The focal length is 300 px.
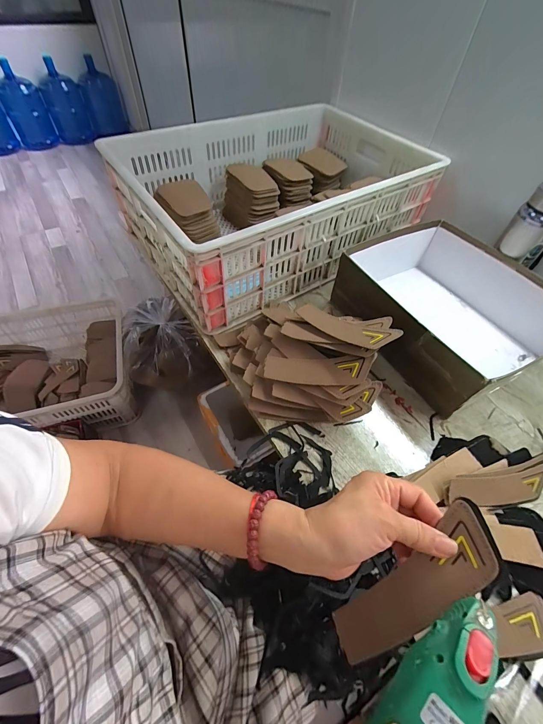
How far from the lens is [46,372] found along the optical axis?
1.059m

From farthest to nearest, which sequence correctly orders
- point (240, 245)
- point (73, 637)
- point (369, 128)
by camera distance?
1. point (369, 128)
2. point (240, 245)
3. point (73, 637)

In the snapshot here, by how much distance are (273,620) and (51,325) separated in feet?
4.224

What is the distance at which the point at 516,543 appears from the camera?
1.178 ft

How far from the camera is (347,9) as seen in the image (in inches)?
27.61

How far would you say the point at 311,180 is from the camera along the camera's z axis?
0.777 meters

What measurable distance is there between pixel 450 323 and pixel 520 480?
339mm

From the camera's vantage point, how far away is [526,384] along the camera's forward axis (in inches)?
21.02

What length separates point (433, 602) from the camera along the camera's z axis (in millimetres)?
221

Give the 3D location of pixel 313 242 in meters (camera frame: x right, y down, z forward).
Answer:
(0.078, -0.222, 0.560)

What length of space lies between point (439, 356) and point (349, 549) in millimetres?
326

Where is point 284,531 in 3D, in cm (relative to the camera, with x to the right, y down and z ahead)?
(1.1, 13.4, 23.6)

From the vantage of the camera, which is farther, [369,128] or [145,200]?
[369,128]

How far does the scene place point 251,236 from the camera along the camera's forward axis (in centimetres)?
44.7

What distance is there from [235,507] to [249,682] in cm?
20.4

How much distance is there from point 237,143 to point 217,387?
66.3cm

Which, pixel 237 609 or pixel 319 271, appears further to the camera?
pixel 319 271

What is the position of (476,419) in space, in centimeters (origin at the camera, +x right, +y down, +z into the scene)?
(33.1, 9.3, 48.6)

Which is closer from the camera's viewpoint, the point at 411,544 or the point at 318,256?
the point at 411,544

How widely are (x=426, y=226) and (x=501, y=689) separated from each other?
0.709 m

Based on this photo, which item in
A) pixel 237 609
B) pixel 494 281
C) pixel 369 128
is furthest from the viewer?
pixel 369 128

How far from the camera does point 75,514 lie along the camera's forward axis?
22.7cm

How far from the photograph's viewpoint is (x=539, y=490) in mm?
414
